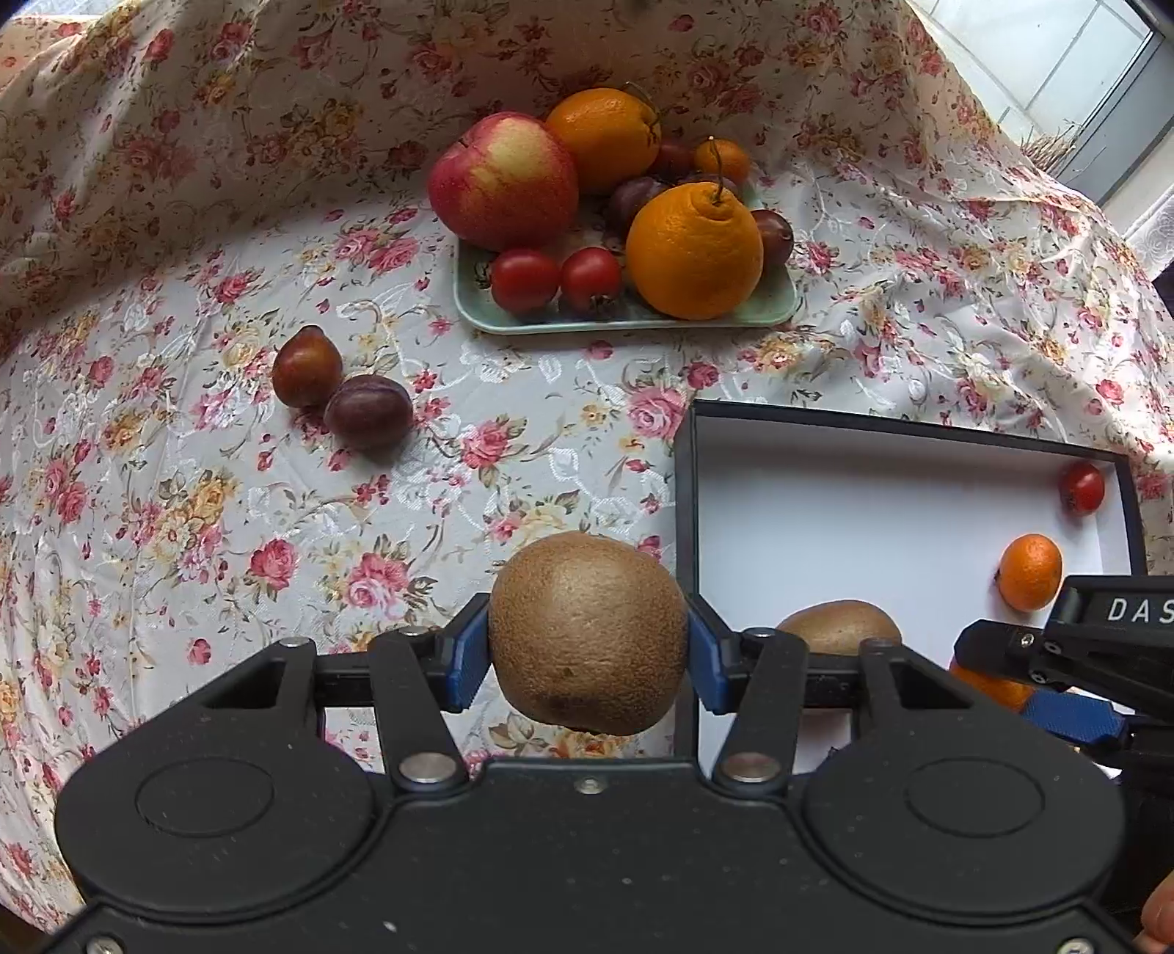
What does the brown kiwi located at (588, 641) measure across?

4.7 centimeters

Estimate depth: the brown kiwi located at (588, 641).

The camera is 11.5 centimeters from the brown kiwi located at (588, 641).

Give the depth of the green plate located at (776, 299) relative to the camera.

Maybe 28.4 centimeters.

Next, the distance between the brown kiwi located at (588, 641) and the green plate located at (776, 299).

Around 23.9 centimeters, point to point.

